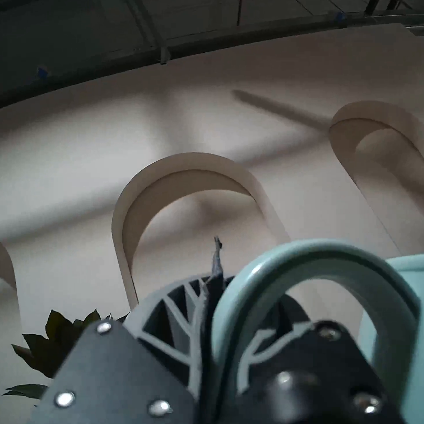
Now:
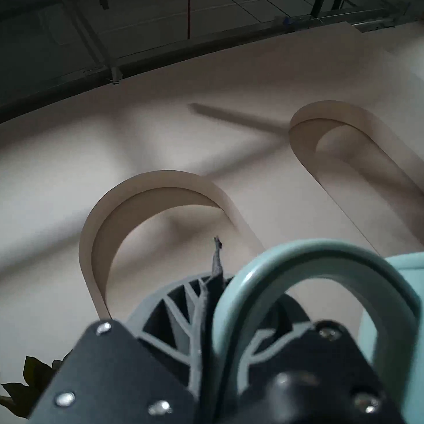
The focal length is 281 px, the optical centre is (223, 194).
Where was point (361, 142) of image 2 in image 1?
[404, 147]
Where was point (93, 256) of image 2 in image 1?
[124, 227]
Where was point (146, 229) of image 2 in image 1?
[178, 207]
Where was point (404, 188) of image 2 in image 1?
out of view
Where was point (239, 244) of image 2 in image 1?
[265, 235]
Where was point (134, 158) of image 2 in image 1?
[173, 138]
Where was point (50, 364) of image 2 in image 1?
[73, 322]
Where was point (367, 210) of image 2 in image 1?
[401, 217]
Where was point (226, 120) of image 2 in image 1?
[268, 109]
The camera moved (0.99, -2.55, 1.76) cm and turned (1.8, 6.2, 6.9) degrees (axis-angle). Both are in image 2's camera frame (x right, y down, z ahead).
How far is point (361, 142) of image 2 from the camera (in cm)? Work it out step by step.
Same point in image 1: (404, 147)
Lens distortion: too large to triangulate
Depth ~ 204.4 cm
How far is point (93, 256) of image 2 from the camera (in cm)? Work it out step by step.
Same point in image 1: (124, 227)
Lens distortion: small
Without the rotation = (124, 227) rotated by (-1.8, -6.2, -6.9) degrees = (93, 252)
Disparity in y = 252 - 256 = -4 px, too small to triangulate
Depth ~ 146.2 cm
